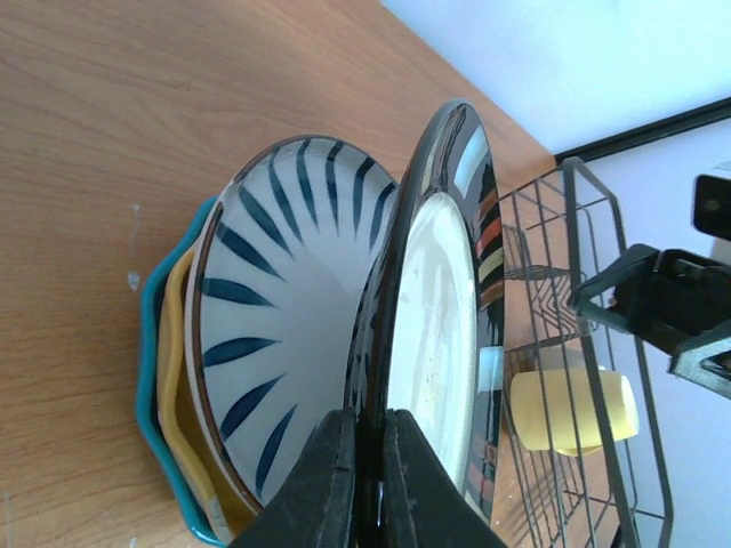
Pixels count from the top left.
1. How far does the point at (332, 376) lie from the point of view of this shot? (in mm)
Maybe 224 millimetres.
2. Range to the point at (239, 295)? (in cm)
I'd estimate 18.3 centimetres.
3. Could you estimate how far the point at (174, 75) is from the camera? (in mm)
Its depth is about 234 millimetres.
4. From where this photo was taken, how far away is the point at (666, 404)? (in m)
That's 0.839 metres.
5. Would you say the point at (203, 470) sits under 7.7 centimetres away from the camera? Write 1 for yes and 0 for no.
0
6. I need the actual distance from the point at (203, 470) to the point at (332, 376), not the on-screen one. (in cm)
Best guess: 8.1 centimetres.
